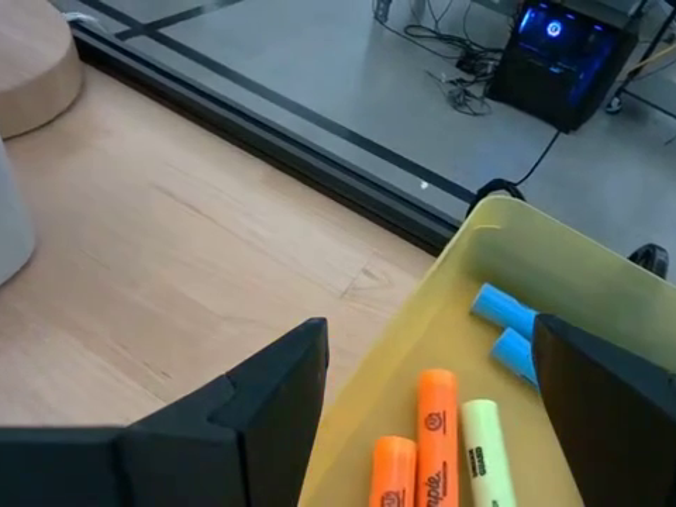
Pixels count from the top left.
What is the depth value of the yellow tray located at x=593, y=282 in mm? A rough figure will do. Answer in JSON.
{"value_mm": 240}

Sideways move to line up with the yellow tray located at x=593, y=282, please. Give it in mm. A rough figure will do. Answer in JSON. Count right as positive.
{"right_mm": 101}

